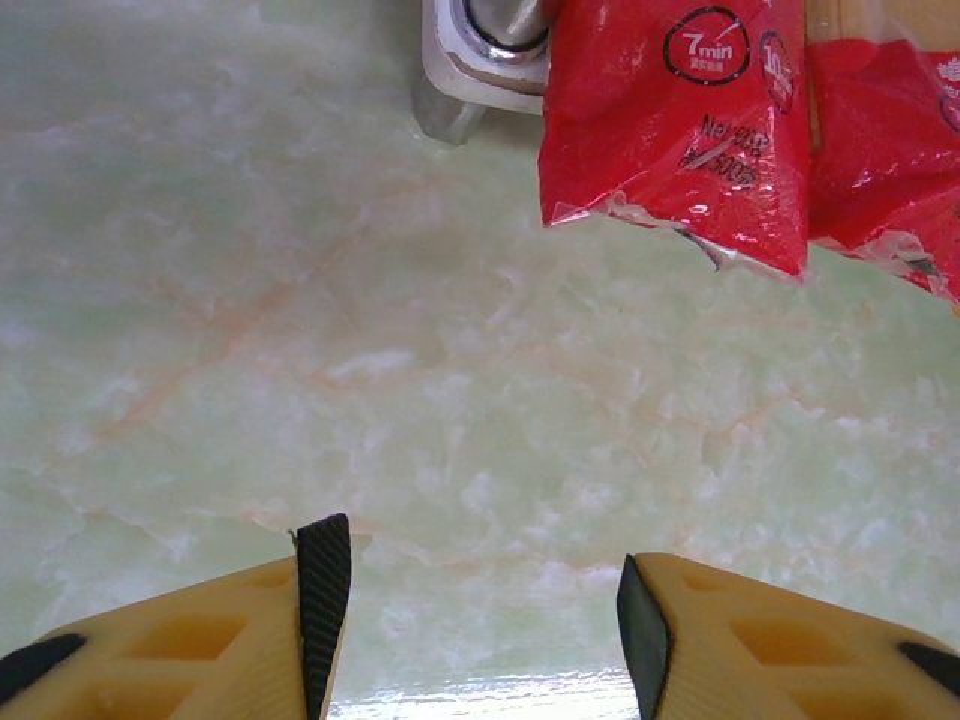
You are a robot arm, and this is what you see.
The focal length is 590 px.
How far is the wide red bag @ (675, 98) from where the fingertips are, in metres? 0.112 metres from the fingertips.
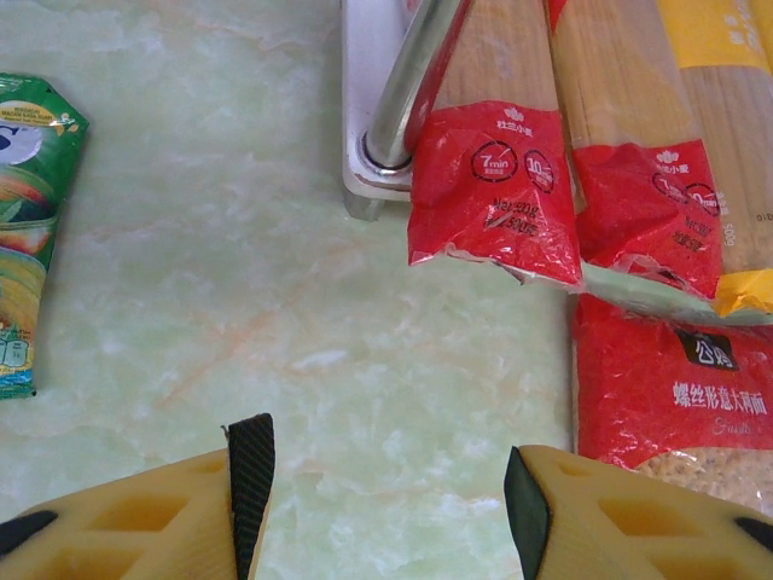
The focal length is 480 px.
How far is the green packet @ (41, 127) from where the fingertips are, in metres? 0.268 metres from the fingertips.
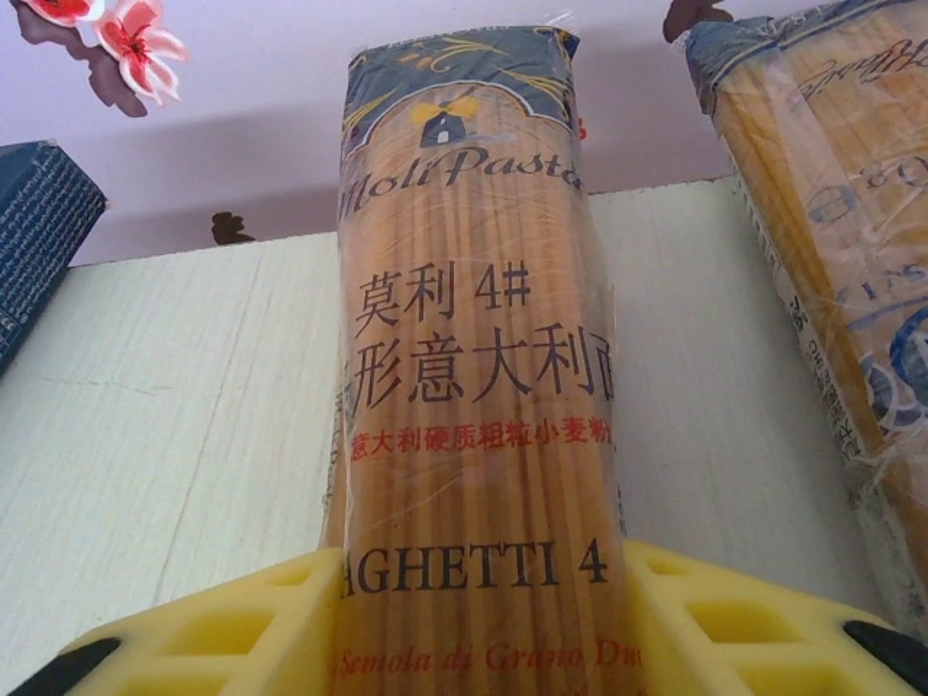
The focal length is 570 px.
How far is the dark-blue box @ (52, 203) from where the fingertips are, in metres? 0.201 metres from the fingertips.
